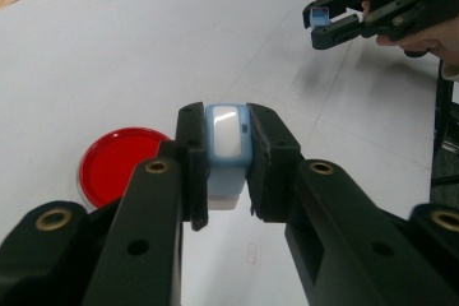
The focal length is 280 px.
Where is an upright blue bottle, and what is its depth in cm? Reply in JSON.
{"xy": [226, 149], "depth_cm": 9.8}
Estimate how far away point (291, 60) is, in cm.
32.4
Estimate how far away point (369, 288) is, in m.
0.05
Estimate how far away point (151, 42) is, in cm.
32.1
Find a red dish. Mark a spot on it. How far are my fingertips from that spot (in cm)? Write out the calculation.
Where the fingertips would meet: pixel (217, 141), depth: about 10.8 cm
Red dish: pixel (116, 163), depth: about 20.9 cm
Ahead = object depth - fingertip depth = 20.9 - 10.8 = 10.1 cm
Right of the fingertips: about -7.2 cm
Down from the fingertips: about 1.3 cm
Distance = sqrt(ahead^2 + right^2 + down^2) = sqrt(10.1^2 + (-7.2)^2 + 1.3^2) = 12.5 cm
